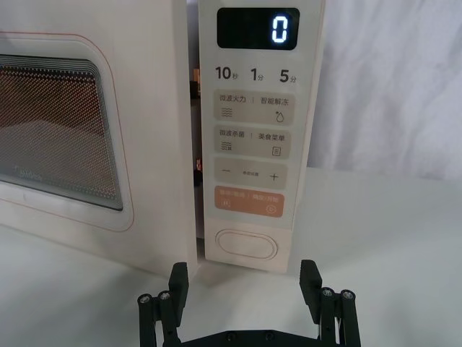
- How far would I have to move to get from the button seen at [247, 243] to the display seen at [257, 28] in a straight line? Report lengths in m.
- 0.176 meters
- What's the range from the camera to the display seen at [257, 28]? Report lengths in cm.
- 18.1 centimeters
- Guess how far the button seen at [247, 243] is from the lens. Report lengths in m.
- 0.261 meters
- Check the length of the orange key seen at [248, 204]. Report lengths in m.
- 0.059 meters
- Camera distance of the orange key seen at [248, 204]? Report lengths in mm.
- 241 millimeters
